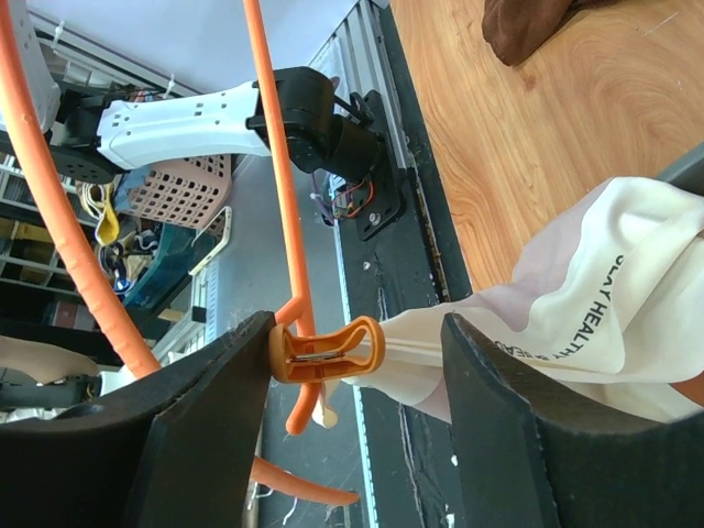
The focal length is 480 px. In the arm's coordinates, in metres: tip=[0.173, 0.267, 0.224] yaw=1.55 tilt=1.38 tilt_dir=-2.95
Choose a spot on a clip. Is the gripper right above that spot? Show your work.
Clip: pixel (328, 350)
Spot straight below the gripper: (637, 394)
Error right in the picture ≈ 0.000 m
Error up in the picture ≈ -0.010 m (measured in the arm's xy plane; from this camera angle, the point appears above the landing spot)
Picture right, in the arm's axes = (cos(yaw), sin(yaw)) = (cos(1.55), sin(1.55)) = (0.021, 1.000)
Picture up, in the arm's axes = (-sin(yaw), cos(yaw)) = (-1.000, 0.021)
Move = error right · picture right + error up · picture up = 0.000 · (0.021, 1.000) + (-0.010) · (-1.000, 0.021) = (0.010, 0.000) m
New position = tip + move = (0.173, 0.267) + (0.010, 0.000) = (0.183, 0.267) m
Length of the move = √(0.010² + 0.000²) = 0.010 m
Lined up (within 0.02 m)? 0.010 < 0.02, so yes
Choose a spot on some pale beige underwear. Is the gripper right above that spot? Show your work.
Pale beige underwear: pixel (641, 275)
Spot straight below the gripper: (637, 394)
Error right in the picture ≈ 0.042 m
Error up in the picture ≈ 0.043 m
Picture right, in the arm's axes = (cos(yaw), sin(yaw)) = (cos(1.55), sin(1.55)) = (0.021, 1.000)
Picture up, in the arm's axes = (-sin(yaw), cos(yaw)) = (-1.000, 0.021)
Move = error right · picture right + error up · picture up = 0.042 · (0.021, 1.000) + 0.043 · (-1.000, 0.021) = (-0.042, 0.043) m
New position = tip + move = (0.173, 0.267) + (-0.042, 0.043) = (0.131, 0.310) m
Length of the move = √((-0.042)² + 0.043²) = 0.060 m
Lined up (within 0.02 m)? 0.060 ≥ 0.02, so no
